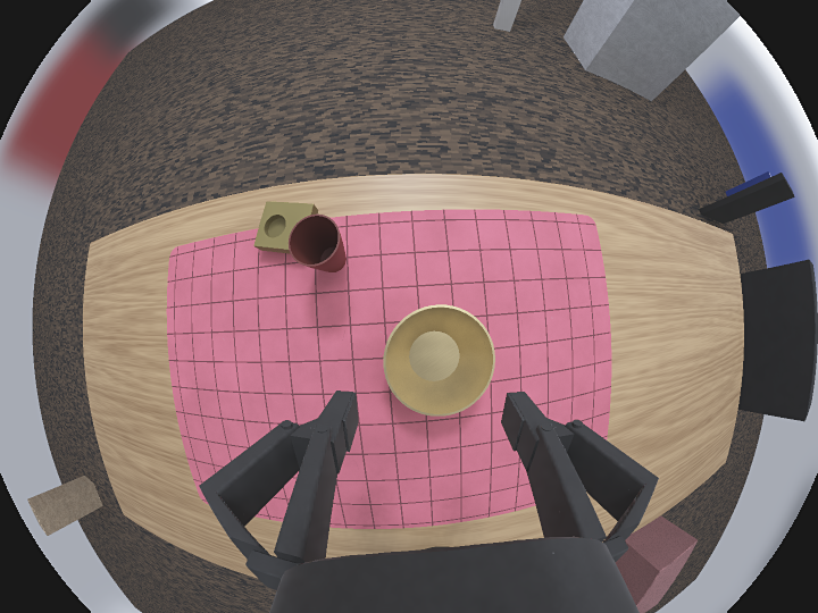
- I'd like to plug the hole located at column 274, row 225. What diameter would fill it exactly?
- about 2.9 cm
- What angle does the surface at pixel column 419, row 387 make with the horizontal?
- about 56 deg
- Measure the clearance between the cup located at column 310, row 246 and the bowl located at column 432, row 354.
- about 8.3 cm
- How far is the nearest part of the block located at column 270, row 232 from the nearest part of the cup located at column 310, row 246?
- about 1.4 cm
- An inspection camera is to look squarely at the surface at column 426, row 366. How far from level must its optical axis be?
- about 90 deg
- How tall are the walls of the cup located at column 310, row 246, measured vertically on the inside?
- about 7.3 cm
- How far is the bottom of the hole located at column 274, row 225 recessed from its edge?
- about 1.1 cm
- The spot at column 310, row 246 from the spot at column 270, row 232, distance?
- about 7.4 cm
